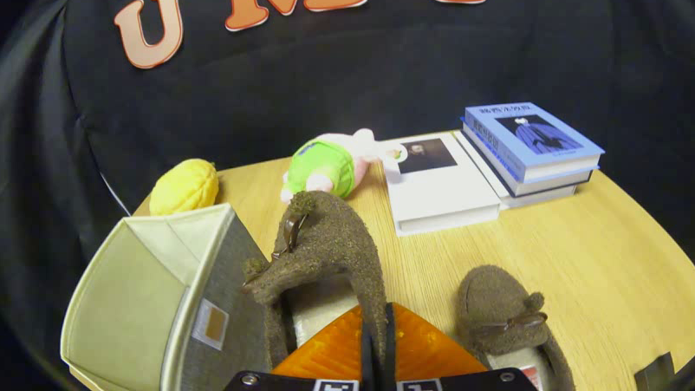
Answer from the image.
Question: how much further back is the point at 163,200 compared to the point at 462,223
Roughly is fine.
Answer: 81 mm

Question: The desk at 597,263 — depth? Roughly is fine.
Answer: 258 mm

Question: Measure how far the point at 419,205 and the desk at 597,263 are from each other. Roughly is fine.
Answer: 279 mm

Question: Range to the point at 253,32? Roughly is fine.
Answer: 567 mm

Question: I'm trying to tell which is farther from the camera, the point at 419,205 or the point at 240,120.
Answer: the point at 240,120

Question: From the camera's point of view, is the point at 587,114 more than 1200 mm away? (Y/N)
Answer: N

Question: Report the depth value at the point at 395,153. Roughly is fine.
Answer: 421 mm

